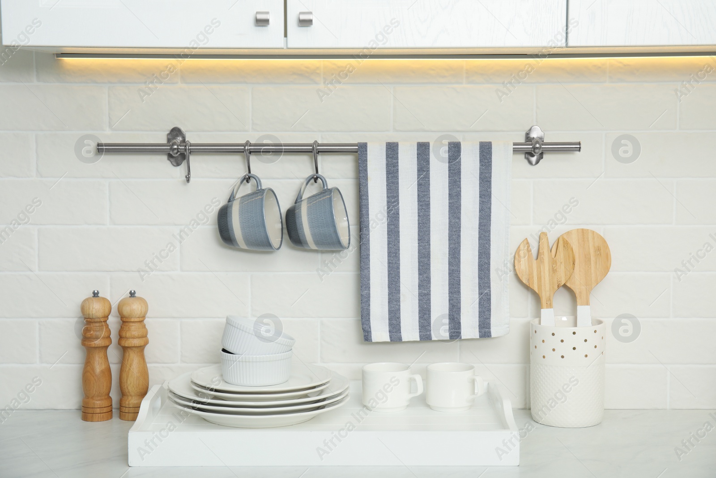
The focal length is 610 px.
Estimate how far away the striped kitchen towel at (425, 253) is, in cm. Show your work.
Edge pixels: (428, 141), (428, 340)
Real size ≈ 37.3 cm
Size in pixels = 340 − 141 = 199 px
Depth = focal length × real size / size in pixels = 610 × 37.3 / 199 = 114.3 cm
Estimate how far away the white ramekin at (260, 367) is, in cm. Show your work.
Edge pixels: (220, 366), (290, 368)
Real size ≈ 11.3 cm
Size in pixels = √((290 − 220)² + (368 − 366)²) = 70 px
Depth = focal length × real size / size in pixels = 610 × 11.3 / 70 = 98.5 cm
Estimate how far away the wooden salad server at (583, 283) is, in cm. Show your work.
Edge pixels: (577, 228), (590, 325)
Real size ≈ 18.6 cm
Size in pixels = √((590 − 577)² + (325 − 228)²) = 98 px
Depth = focal length × real size / size in pixels = 610 × 18.6 / 98 = 115.8 cm
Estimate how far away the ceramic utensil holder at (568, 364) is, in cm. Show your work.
Edge pixels: (567, 316), (567, 427)
Real size ≈ 19.5 cm
Size in pixels = 427 − 316 = 111 px
Depth = focal length × real size / size in pixels = 610 × 19.5 / 111 = 107.2 cm
